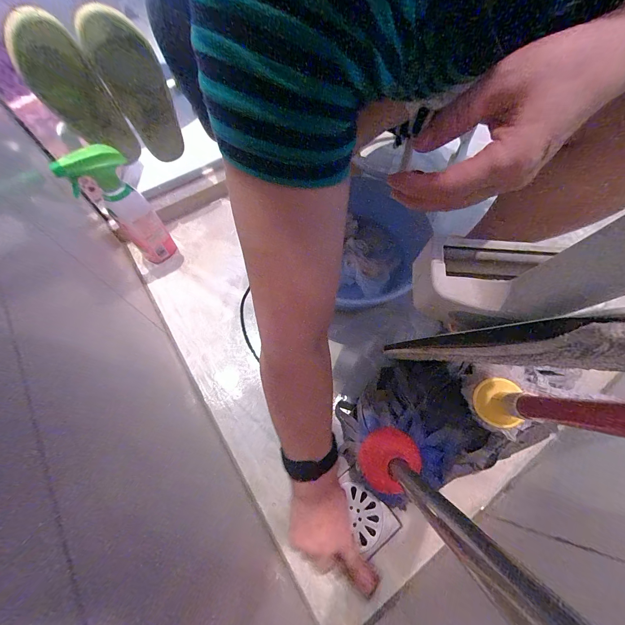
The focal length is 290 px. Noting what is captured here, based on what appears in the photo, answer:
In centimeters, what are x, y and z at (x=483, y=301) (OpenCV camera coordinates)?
(12.7, -0.9, 21.6)

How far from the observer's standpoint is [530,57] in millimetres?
156

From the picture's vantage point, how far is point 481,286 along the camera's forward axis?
220 millimetres

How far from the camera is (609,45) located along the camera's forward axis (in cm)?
14.7

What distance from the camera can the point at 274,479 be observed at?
0.435 meters

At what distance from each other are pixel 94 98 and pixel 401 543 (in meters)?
0.819

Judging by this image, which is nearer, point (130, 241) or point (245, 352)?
point (245, 352)

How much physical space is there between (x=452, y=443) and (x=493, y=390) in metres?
0.113

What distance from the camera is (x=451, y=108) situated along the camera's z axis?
0.182 m

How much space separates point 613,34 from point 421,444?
1.343 feet

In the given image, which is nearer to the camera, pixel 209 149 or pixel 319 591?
pixel 319 591

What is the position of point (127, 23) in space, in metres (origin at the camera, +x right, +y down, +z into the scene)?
(-0.270, -0.422, 0.425)

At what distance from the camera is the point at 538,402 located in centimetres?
25.5

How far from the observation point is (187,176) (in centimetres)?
65.8

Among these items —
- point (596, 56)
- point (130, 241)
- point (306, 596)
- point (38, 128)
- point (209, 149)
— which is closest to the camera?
point (596, 56)

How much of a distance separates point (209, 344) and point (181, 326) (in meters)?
0.066

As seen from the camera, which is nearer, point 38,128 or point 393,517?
point 393,517

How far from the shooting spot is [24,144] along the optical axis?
474 millimetres

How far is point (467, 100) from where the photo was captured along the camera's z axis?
0.175 meters

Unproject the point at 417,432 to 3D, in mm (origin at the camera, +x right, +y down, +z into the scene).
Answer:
(145, 166, 403)

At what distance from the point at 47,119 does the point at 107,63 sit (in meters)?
0.159

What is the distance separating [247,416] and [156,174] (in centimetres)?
65.6

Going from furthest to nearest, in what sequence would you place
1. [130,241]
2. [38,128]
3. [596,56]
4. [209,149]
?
[209,149], [130,241], [38,128], [596,56]
